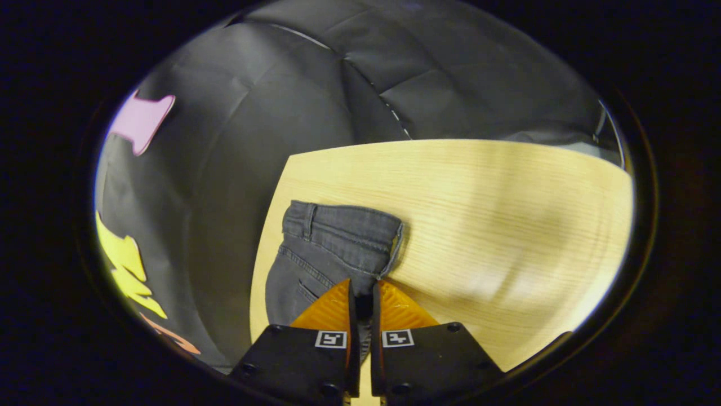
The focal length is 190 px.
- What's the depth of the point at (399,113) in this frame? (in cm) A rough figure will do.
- 60 centimetres.
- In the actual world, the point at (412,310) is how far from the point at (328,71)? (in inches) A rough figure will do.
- About 25 inches apart.
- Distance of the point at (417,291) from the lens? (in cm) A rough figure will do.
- I'd estimate 12 centimetres.
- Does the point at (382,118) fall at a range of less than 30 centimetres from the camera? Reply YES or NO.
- NO
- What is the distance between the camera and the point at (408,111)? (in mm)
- About 588 millimetres from the camera.
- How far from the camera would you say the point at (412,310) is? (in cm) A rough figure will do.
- Estimated at 9 centimetres.
